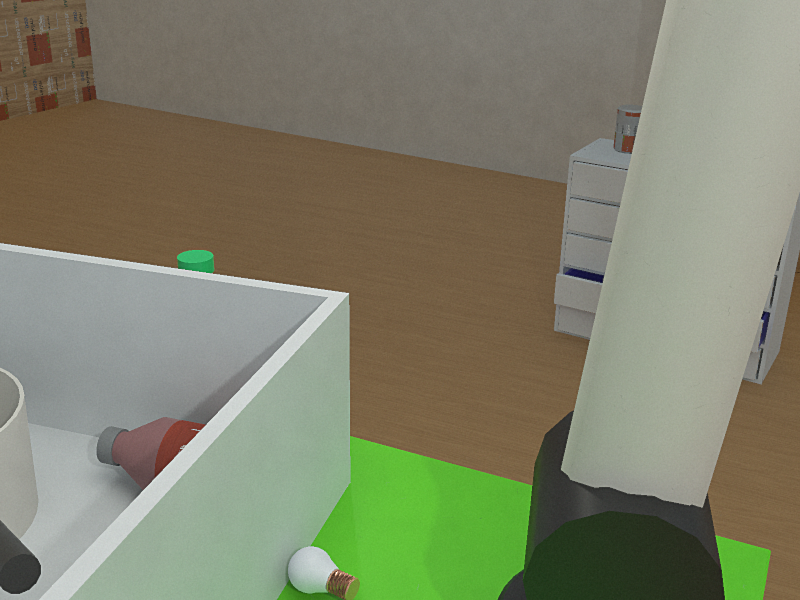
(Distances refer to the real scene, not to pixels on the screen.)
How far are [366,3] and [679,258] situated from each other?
3.777 m

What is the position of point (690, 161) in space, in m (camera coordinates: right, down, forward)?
(0.133, -0.063, 0.433)

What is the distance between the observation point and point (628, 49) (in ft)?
11.464

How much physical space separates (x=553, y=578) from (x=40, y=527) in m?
0.409

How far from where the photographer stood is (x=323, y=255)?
3.047m

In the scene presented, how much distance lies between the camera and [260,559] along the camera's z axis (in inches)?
24.20

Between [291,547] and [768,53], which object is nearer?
[768,53]

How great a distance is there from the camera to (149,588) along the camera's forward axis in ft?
1.564

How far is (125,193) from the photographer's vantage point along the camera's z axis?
3.600 meters

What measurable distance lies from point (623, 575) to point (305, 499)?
25.8cm

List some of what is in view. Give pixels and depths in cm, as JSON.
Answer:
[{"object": "bulb", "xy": [320, 574], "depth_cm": 64.3}]

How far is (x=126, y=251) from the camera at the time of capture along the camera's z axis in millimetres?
3052

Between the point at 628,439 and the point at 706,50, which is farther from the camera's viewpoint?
the point at 628,439

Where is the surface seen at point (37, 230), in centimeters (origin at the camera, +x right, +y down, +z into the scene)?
(-123.0, -23.6, 321.6)

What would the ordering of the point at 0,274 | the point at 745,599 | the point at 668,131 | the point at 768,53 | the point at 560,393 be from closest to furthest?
the point at 768,53, the point at 668,131, the point at 745,599, the point at 0,274, the point at 560,393

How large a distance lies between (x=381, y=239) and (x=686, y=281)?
275.3 cm

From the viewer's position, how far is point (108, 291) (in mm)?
766

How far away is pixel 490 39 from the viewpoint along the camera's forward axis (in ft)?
12.363
